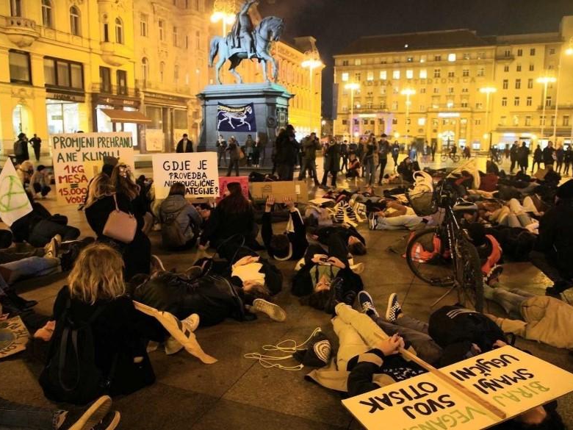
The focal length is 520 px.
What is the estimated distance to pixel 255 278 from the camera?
19.8ft

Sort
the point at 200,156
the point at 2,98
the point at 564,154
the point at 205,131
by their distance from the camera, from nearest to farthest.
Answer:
the point at 200,156 < the point at 205,131 < the point at 564,154 < the point at 2,98

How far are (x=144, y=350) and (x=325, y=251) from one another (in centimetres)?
363

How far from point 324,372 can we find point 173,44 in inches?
2090

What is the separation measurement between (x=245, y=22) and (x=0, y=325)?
19541 millimetres

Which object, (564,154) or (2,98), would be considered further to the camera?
(2,98)

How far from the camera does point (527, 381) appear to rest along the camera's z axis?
318 cm

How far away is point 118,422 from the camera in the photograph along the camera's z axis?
10.9ft

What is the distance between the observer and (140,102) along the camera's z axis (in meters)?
47.6

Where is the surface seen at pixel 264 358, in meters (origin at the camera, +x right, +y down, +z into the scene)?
(-0.20, 1.25, 4.56)

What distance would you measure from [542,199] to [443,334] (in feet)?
32.1

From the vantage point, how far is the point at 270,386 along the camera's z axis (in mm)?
4061

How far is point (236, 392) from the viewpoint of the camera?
397 centimetres

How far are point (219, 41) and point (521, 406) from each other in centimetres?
2237

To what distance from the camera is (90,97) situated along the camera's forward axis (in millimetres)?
41886

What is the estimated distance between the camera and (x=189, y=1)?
176 feet

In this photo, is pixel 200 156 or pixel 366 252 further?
pixel 200 156

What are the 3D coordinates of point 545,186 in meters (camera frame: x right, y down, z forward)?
(6.69, -0.74, 13.64)

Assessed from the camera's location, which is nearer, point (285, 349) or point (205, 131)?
point (285, 349)

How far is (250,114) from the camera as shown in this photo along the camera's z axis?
2240 centimetres

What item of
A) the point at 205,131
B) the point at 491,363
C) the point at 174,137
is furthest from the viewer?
the point at 174,137

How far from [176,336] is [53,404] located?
1.00 meters

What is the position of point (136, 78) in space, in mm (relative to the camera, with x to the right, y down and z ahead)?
(-13689, -12446, 47513)
